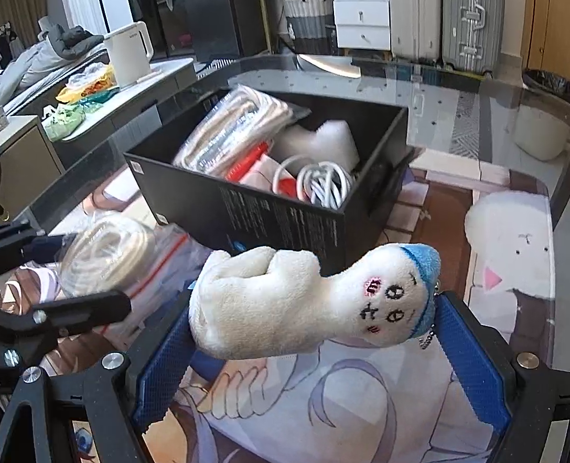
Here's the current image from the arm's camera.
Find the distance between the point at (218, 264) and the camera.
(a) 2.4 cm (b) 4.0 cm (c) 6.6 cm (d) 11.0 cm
d
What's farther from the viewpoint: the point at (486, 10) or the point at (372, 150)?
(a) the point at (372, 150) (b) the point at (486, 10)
b
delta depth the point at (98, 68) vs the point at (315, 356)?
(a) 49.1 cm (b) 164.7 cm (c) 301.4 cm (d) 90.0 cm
d
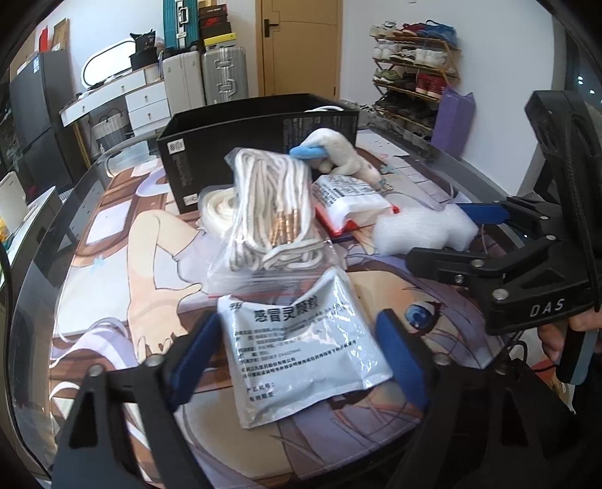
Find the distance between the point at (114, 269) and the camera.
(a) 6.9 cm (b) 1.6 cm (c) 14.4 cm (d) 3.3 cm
c
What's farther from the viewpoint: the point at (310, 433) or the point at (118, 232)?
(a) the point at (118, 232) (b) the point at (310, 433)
a
